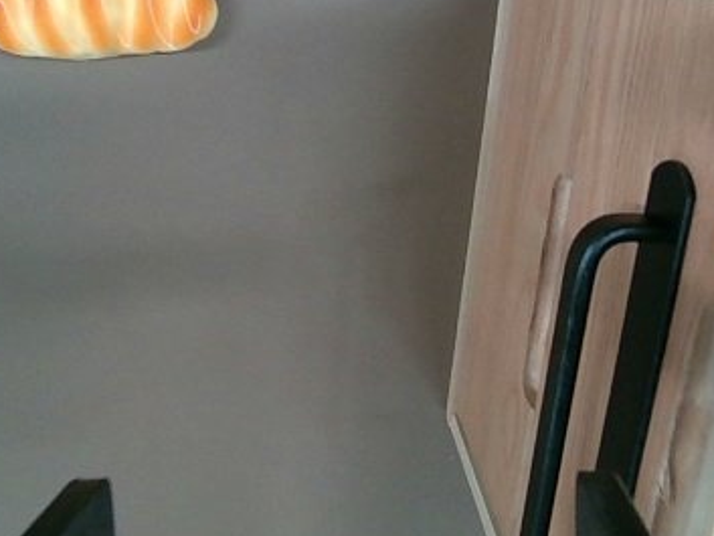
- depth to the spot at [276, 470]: 602 mm.
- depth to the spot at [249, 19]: 480 mm.
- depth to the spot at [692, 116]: 254 mm.
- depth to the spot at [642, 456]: 288 mm.
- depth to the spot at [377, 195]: 529 mm.
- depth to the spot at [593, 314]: 339 mm.
